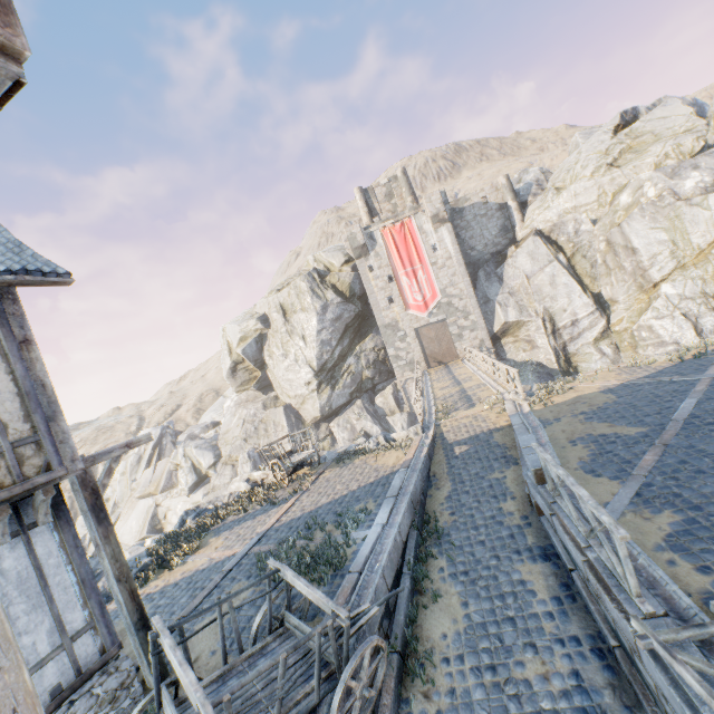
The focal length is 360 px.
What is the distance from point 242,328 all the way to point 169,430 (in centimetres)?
1475

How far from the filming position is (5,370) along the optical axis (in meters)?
5.12

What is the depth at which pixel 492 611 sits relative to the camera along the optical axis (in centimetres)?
704

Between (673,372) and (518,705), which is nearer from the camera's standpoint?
(518,705)

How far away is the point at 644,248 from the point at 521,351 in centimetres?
1100

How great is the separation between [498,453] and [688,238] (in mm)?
21071

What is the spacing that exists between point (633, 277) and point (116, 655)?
104ft

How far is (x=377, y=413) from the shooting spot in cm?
3384

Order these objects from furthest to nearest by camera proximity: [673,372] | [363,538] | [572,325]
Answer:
[572,325] → [673,372] → [363,538]

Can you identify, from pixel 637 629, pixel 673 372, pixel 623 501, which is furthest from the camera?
pixel 673 372

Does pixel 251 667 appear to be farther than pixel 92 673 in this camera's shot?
No

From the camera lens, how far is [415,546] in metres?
9.02

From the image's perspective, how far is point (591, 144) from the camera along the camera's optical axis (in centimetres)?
3069

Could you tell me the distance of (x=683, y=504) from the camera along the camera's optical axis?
604 centimetres

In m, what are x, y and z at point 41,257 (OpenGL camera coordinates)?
(-5.25, 1.66, -5.95)

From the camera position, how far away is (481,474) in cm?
1111

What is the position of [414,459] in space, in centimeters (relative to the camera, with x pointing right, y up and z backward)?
(196, -348, -1216)

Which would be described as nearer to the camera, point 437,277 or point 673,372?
point 673,372

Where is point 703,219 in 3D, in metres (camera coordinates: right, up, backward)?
(20.35, 8.09, -20.97)

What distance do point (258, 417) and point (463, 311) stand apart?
23174 mm

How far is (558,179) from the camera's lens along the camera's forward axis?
3109cm

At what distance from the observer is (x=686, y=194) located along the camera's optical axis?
22031 millimetres

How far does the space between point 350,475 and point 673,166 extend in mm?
28485
